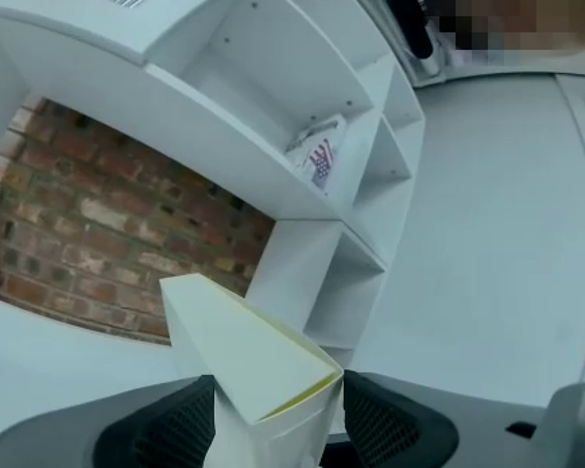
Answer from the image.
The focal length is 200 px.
Point to a red brick wall. (104,234)
How far off is the spot at (252,285) from whoever took this picture, in millimetres? Reply in plain English. Somewhere near 527 mm.
